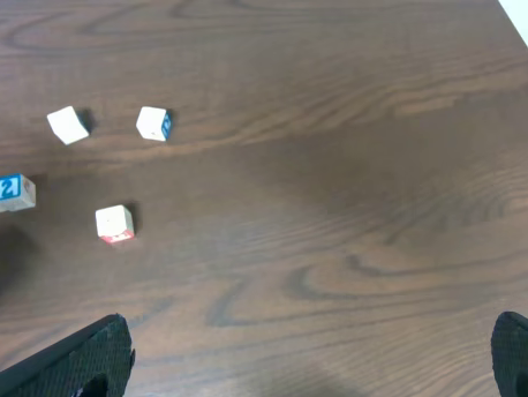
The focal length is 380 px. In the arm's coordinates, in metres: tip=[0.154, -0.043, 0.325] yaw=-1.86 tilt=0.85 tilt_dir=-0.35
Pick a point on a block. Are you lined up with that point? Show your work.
Block: at (153, 120)
Spot straight below the gripper: (284, 365)
Offset right in the picture: about -0.174 m
Offset up in the picture: about 0.281 m
Picture right, in the arm's axes = (cos(yaw), sin(yaw)) = (cos(-1.86), sin(-1.86)) = (-0.285, -0.958)
Picture up, in the arm's axes = (-sin(yaw), cos(yaw)) = (0.958, -0.285)
Move = offset right * picture right + offset up * picture up = -0.174 * (-0.285, -0.958) + 0.281 * (0.958, -0.285) = (0.319, 0.087) m
Target = tip + move = (0.154, -0.043) + (0.319, 0.087) = (0.473, 0.044) m
Length of the move = sqrt(0.319^2 + 0.087^2) = 0.331 m
Lined up (within 0.02 m)? 0.331 >= 0.02, so no
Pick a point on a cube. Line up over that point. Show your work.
Cube: at (115, 226)
Spot straight below the gripper: (284, 365)
Offset right in the picture: about -0.193 m
Offset up in the picture: about 0.139 m
Picture right, in the arm's axes = (cos(yaw), sin(yaw)) = (cos(-1.86), sin(-1.86)) = (-0.285, -0.958)
Picture up, in the arm's axes = (-sin(yaw), cos(yaw)) = (0.958, -0.285)
Move = offset right * picture right + offset up * picture up = -0.193 * (-0.285, -0.958) + 0.139 * (0.958, -0.285) = (0.188, 0.145) m
Target = tip + move = (0.154, -0.043) + (0.188, 0.145) = (0.342, 0.102) m
Length of the move = sqrt(0.188^2 + 0.145^2) = 0.237 m
Lined up before the move (within 0.02 m)? 0.237 >= 0.02, so no
